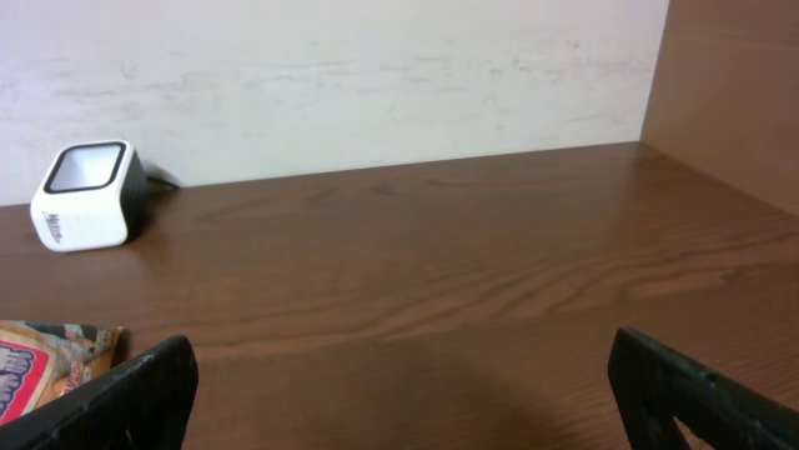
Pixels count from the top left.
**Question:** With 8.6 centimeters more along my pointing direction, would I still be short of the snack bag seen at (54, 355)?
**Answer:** yes

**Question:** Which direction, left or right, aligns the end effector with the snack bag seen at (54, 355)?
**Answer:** Left, I think.

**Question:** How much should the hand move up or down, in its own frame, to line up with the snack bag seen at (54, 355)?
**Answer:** Move the gripper 11.4 centimeters down.

